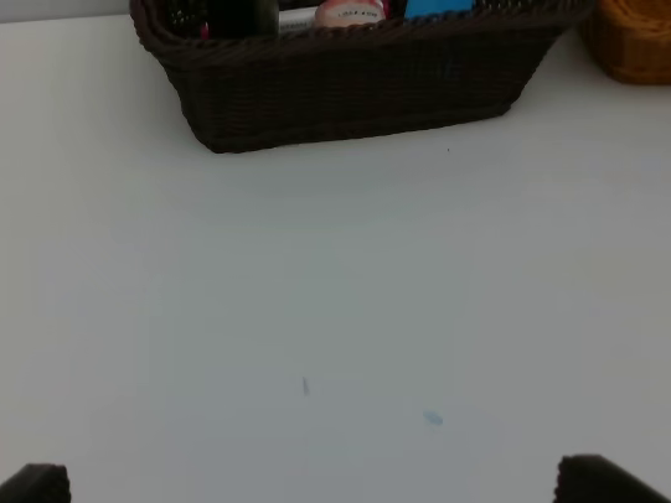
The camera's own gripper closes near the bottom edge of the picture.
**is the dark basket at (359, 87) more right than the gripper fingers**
yes

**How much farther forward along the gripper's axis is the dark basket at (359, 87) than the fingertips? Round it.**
40 cm more.

